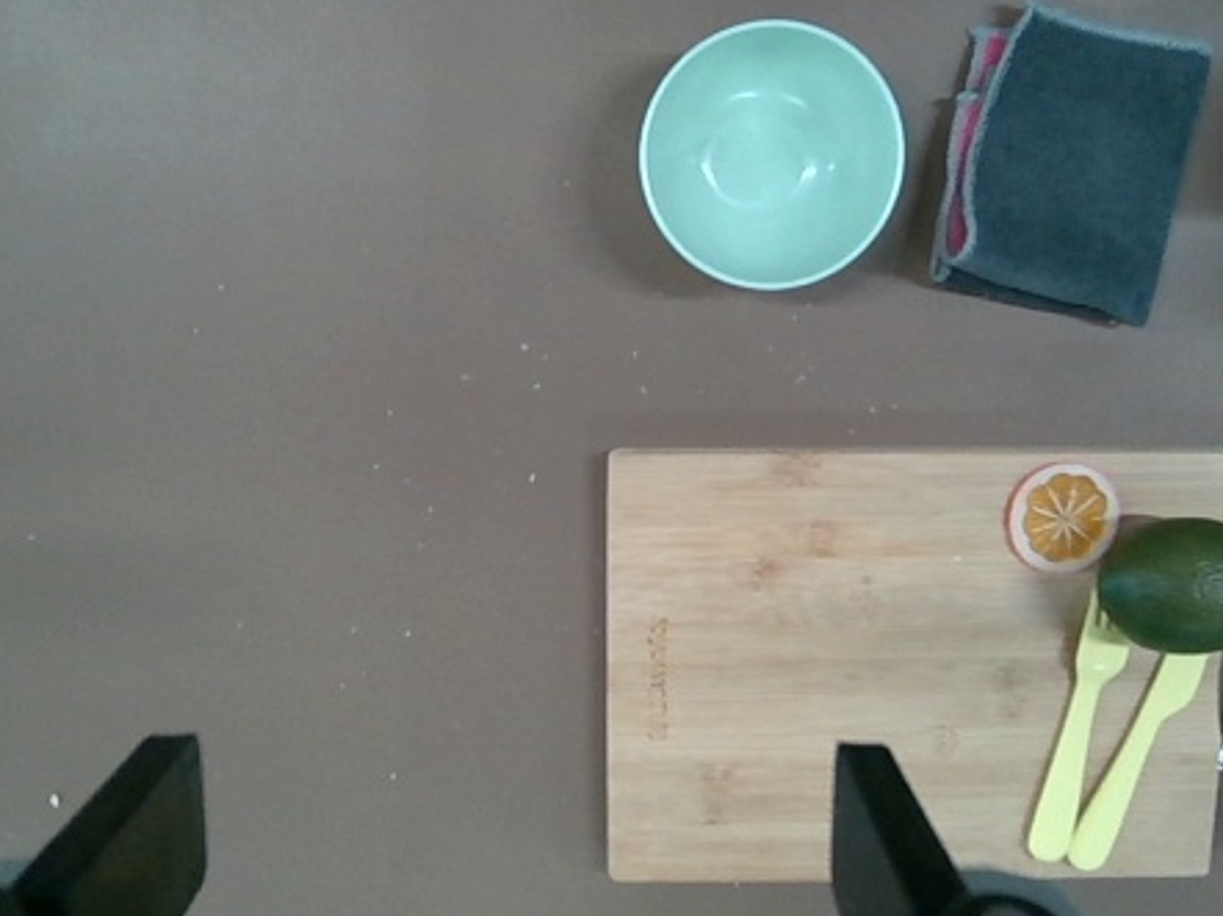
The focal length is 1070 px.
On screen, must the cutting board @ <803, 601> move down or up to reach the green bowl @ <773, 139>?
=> Up.
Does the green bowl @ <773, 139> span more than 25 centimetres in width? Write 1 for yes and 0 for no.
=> 0
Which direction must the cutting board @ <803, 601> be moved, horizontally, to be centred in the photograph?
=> Left.
